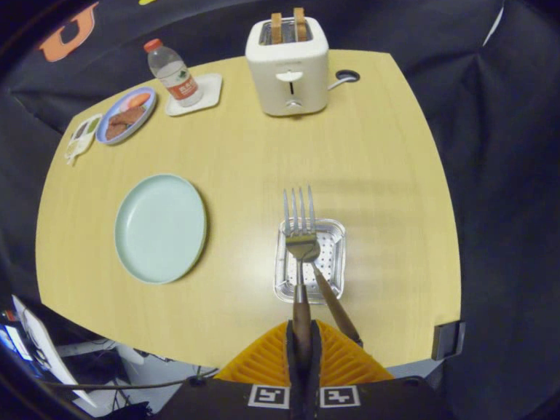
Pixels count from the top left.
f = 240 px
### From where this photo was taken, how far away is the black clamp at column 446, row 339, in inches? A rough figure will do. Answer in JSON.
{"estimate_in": 10}

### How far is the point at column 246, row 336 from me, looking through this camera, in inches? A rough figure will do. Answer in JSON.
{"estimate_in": 12}

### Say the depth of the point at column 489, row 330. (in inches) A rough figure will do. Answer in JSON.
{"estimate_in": 13}

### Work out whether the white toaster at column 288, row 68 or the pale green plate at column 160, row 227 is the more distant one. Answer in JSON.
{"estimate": "pale green plate"}

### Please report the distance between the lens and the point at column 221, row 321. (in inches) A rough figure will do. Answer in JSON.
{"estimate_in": 13}

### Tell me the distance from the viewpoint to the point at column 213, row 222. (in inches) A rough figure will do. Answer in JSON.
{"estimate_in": 15}

